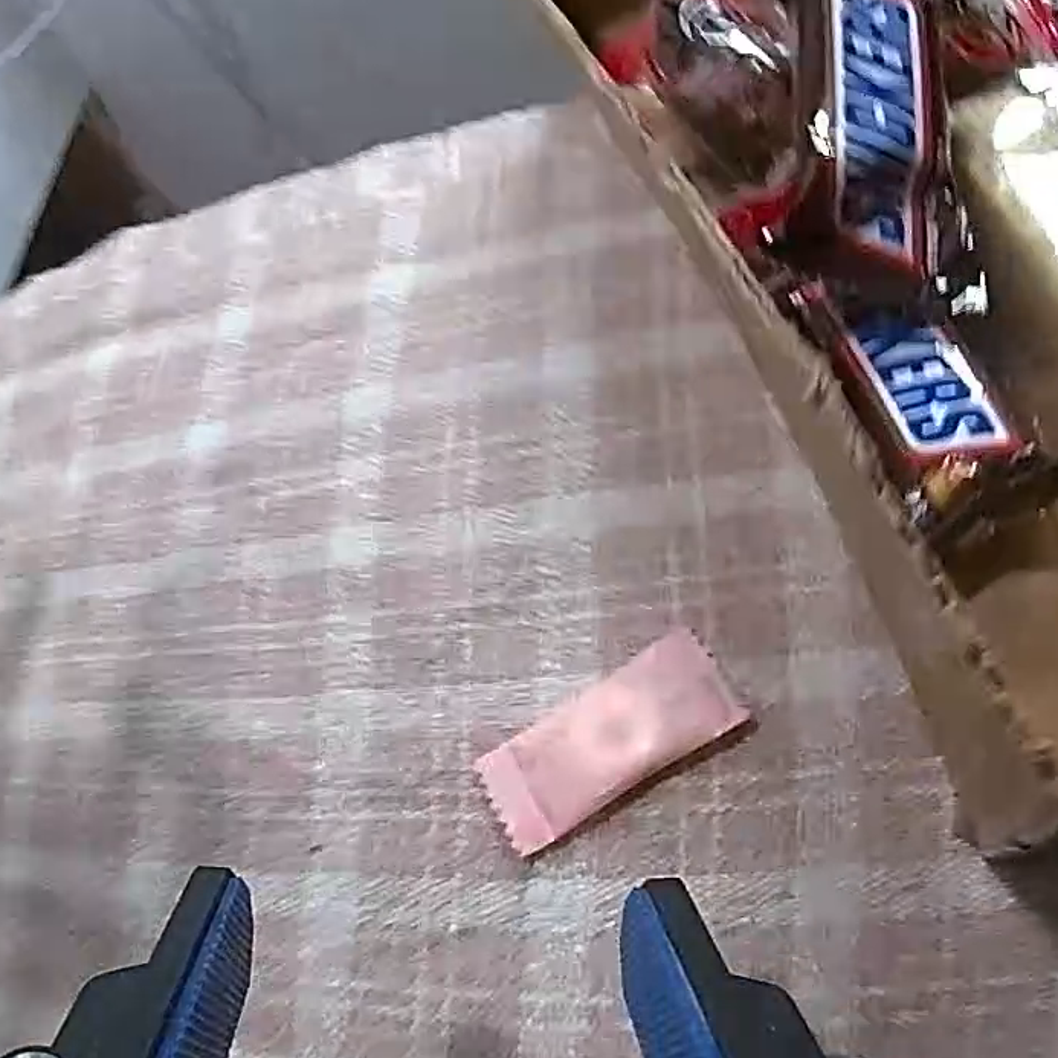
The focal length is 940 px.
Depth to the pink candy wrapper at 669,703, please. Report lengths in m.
0.166 meters.

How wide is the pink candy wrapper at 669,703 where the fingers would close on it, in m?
0.021 meters.

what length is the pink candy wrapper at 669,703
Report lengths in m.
0.049 meters.

